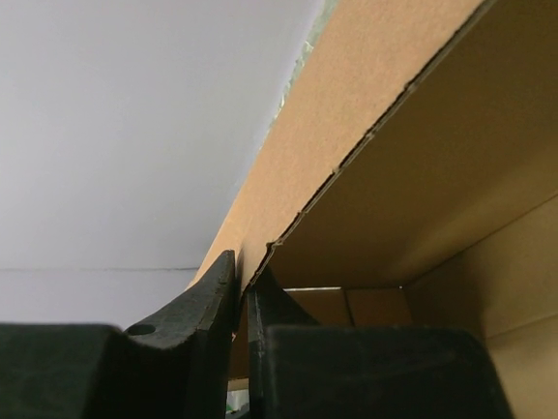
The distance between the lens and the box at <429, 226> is 21.2 centimeters.
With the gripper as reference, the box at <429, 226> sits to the right.
